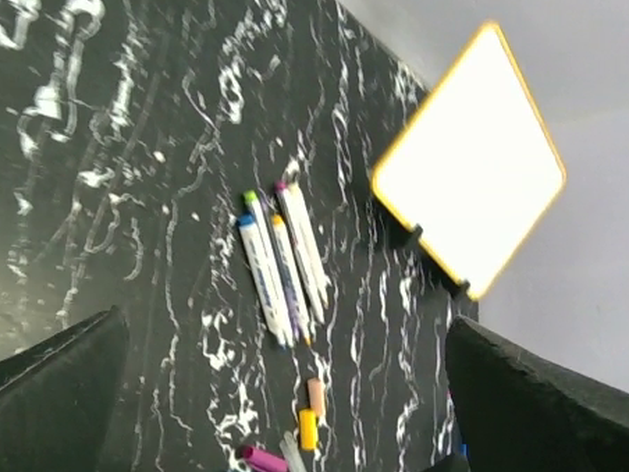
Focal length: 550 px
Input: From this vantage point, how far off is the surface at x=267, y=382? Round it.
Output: 17in
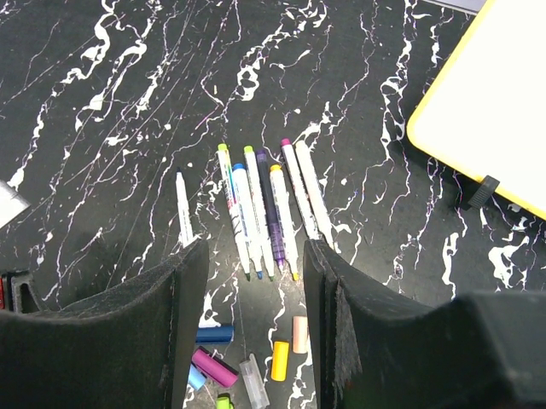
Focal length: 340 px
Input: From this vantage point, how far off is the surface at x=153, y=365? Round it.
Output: 3in
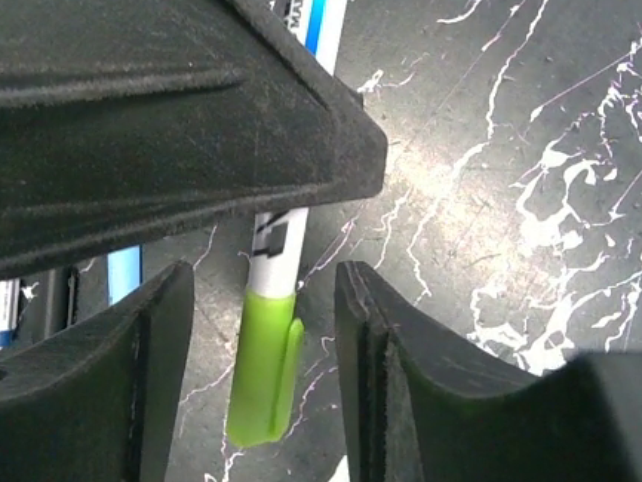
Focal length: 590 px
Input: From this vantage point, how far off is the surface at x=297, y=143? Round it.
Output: 4in
